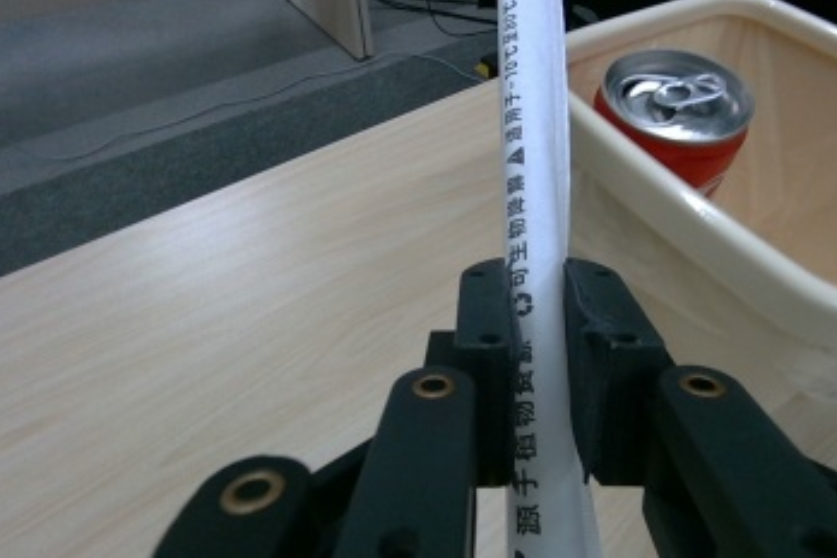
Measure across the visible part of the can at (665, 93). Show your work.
Actual size ≈ 5.5 cm
Edge pixels: (619, 58), (738, 149)
Apparent size = √((738 − 619)² + (149 − 58)²) = 150 px
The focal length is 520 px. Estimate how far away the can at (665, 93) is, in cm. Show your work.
Depth = focal length × actual size / apparent size = 520 × 5.5 / 150 = 19.1 cm
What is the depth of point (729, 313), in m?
0.168
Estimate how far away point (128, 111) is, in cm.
144.3
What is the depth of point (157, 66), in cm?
158.8
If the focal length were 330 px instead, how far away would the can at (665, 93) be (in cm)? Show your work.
Depth = focal length × actual size / apparent size = 330 × 5.5 / 150 = 12.1 cm
